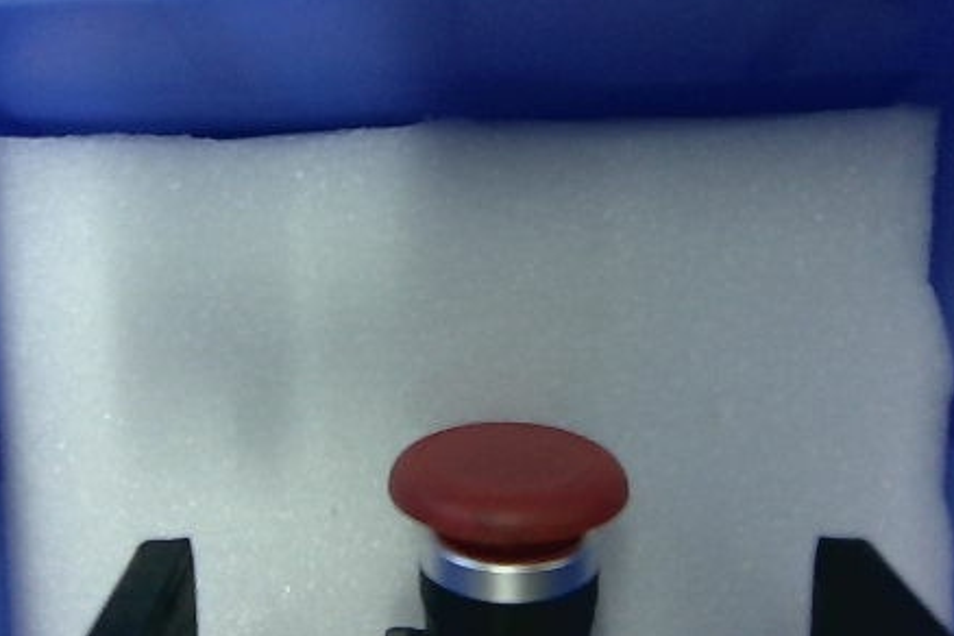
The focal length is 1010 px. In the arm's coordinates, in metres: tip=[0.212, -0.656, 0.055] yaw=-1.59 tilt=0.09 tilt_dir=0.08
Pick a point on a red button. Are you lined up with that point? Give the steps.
Red button: at (504, 491)
Going straight down, the gripper lands at: (513, 557)
Offset right in the picture ≈ -0.002 m
Offset up in the picture ≈ 0.013 m
Picture right, in the arm's axes = (cos(yaw), sin(yaw)) = (cos(-1.59), sin(-1.59)) = (-0.019, -1.000)
Picture up, in the arm's axes = (-sin(yaw), cos(yaw)) = (1.000, -0.019)
Move = offset right × picture right + offset up × picture up = -0.002 × (-0.019, -1.000) + 0.013 × (1.000, -0.019) = (0.013, 0.002) m
New position = tip + move = (0.212, -0.656) + (0.013, 0.002) = (0.225, -0.654) m
Distance to move = √(0.013² + 0.002²) = 0.013 m
Lined up (within 0.02 m)? 0.013 < 0.02, so yes
